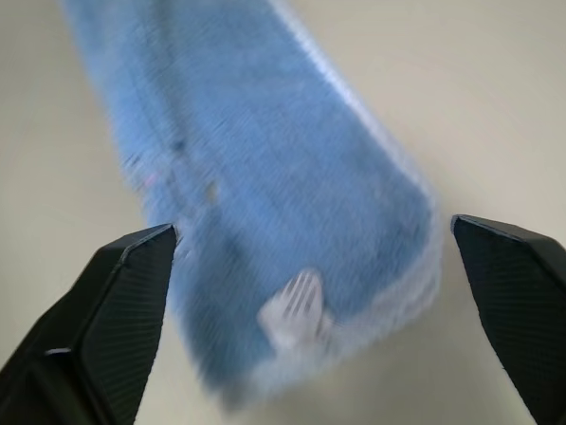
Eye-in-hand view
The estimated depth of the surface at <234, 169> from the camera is 13.9 centimeters.
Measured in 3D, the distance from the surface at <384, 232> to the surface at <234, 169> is 6.0 centimeters.
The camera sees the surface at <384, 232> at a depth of 13.7 centimeters.
